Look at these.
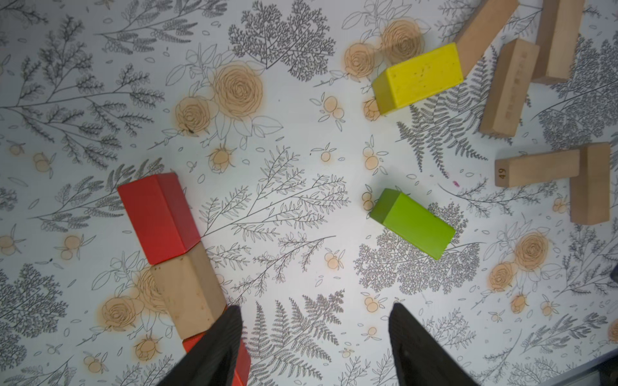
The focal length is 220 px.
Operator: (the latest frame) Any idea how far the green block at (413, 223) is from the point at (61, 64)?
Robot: 296 millimeters.
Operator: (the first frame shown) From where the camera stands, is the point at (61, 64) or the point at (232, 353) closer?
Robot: The point at (232, 353).
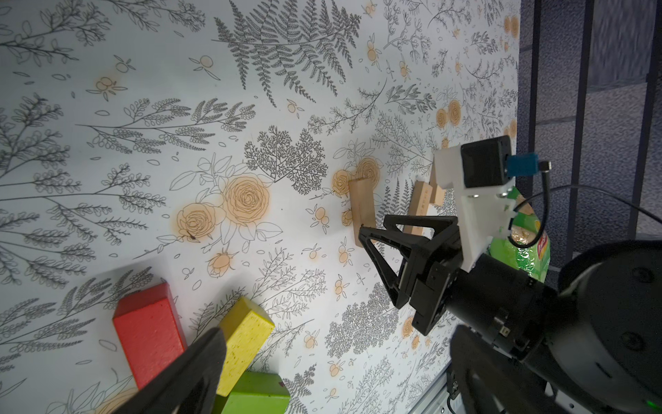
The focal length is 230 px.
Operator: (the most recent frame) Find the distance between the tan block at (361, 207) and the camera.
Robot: 266 millimeters.
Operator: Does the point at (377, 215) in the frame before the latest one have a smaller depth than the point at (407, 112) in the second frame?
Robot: Yes.
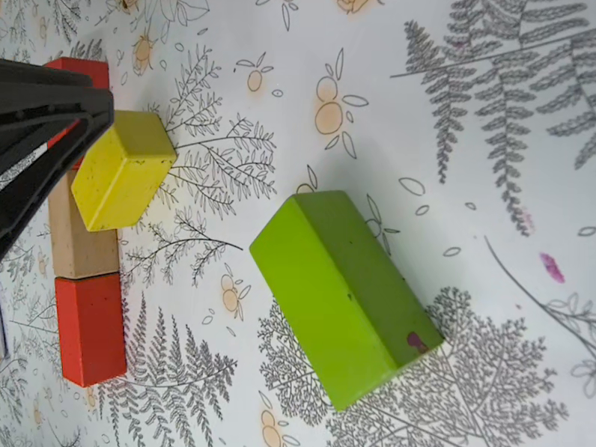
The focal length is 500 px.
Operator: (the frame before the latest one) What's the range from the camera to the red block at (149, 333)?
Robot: 150 millimeters.
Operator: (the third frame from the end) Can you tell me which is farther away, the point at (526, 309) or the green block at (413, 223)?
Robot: The point at (526, 309).
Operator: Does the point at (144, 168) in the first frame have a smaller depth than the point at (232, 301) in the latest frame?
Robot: Yes.
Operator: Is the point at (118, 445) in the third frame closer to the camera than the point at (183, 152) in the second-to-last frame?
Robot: No.
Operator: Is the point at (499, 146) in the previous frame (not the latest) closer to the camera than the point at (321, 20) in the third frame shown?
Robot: Yes.
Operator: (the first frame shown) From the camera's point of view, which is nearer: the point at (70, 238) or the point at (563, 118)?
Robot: The point at (70, 238).
